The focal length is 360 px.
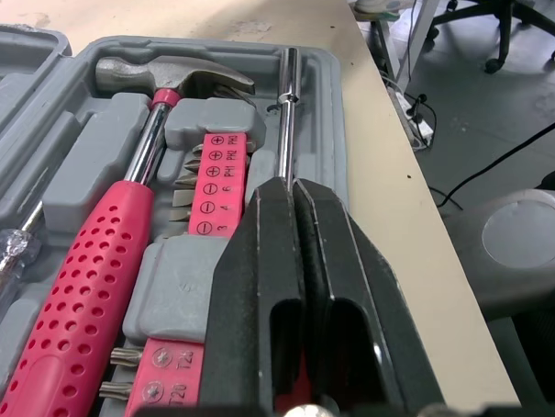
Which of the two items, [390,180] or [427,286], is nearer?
[427,286]

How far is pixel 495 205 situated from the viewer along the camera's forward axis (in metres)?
0.244

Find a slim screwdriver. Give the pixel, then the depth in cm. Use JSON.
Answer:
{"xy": [289, 118], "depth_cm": 13.9}

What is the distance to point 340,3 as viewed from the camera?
263mm

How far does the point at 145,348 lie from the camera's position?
0.088 metres

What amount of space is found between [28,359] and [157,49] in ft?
0.481

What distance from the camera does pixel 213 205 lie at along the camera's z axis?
0.113 metres

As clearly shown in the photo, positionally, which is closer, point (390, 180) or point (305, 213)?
point (305, 213)

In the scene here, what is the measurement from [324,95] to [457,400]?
12.1 cm

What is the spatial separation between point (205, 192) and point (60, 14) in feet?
0.700

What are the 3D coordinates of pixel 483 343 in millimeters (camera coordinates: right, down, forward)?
(62, 40, 107)

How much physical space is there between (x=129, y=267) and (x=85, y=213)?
0.030 m

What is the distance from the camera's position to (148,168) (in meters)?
0.132

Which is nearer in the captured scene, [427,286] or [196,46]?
[427,286]

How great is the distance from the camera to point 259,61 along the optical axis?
17.5cm

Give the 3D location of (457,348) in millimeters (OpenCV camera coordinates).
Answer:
(53, 41, 107)

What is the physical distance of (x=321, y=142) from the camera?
0.140 metres

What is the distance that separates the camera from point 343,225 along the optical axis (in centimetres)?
7.2
